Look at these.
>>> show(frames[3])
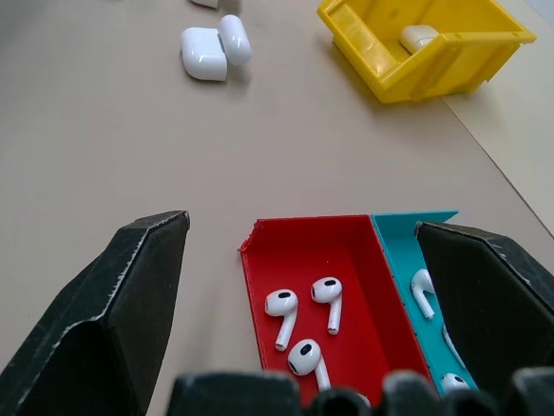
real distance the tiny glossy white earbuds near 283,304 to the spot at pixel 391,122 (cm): 21.8
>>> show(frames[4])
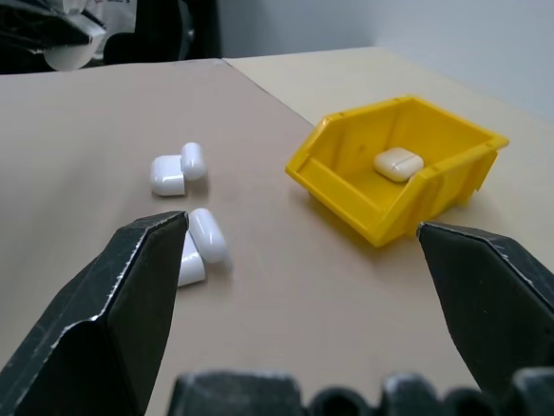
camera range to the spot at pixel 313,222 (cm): 33.6
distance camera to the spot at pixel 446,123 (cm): 37.4
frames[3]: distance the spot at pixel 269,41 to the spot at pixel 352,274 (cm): 24.3
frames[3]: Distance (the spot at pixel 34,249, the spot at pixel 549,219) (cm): 39.4
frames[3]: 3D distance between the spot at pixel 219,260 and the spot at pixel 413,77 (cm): 22.2
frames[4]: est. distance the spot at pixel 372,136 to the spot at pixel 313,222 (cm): 12.0
